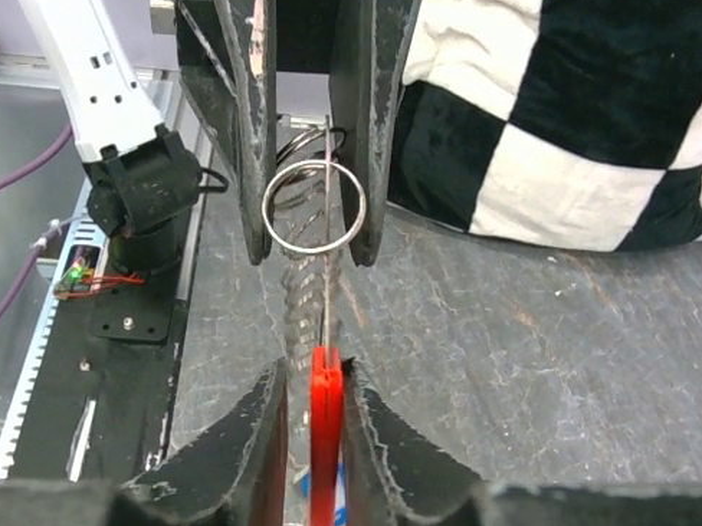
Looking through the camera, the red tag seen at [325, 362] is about thirteen centimetres away.
